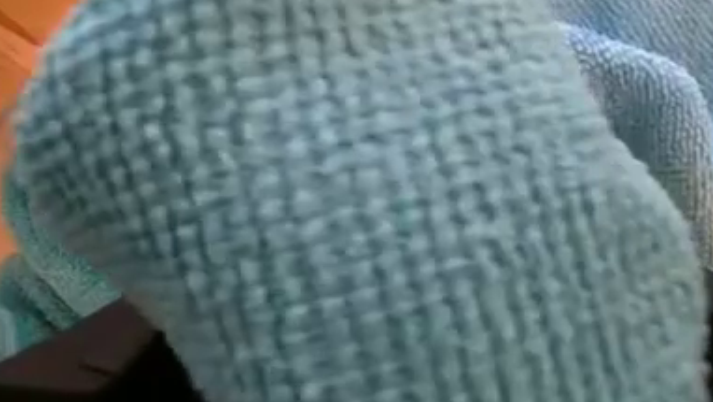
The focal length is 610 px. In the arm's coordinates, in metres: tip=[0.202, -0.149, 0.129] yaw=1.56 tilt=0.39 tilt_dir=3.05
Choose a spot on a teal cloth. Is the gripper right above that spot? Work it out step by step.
Teal cloth: pixel (379, 221)
Where the gripper would land: (427, 252)
Gap right in the picture ≈ -0.011 m
Gap up in the picture ≈ 0.010 m
Picture right, in the arm's axes = (cos(yaw), sin(yaw)) = (cos(1.56), sin(1.56)) = (0.011, 1.000)
Picture up, in the arm's axes = (-sin(yaw), cos(yaw)) = (-1.000, 0.011)
Move = gap right * picture right + gap up * picture up = -0.011 * (0.011, 1.000) + 0.010 * (-1.000, 0.011) = (-0.010, -0.011) m
Goal = tip + move = (0.202, -0.149) + (-0.010, -0.011) = (0.192, -0.160) m
Distance to move = sqrt((-0.010)^2 + (-0.011)^2) = 0.015 m
Lined up (within 0.02 m)? 0.015 < 0.02, so yes
